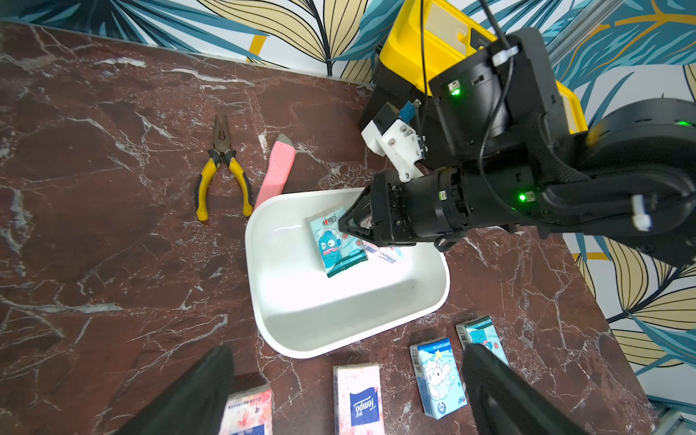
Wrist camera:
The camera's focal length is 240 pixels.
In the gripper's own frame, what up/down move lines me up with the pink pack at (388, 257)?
12.3 cm down
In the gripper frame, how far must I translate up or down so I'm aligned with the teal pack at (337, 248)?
8.8 cm down
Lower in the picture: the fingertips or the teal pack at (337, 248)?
the fingertips
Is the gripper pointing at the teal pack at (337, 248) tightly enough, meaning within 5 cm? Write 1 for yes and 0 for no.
0
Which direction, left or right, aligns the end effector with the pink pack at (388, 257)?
right
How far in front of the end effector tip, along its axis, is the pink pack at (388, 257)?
23.0 cm
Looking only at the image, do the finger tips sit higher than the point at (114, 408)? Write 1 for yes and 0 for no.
1
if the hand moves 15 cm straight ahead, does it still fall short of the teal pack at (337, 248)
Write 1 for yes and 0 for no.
1
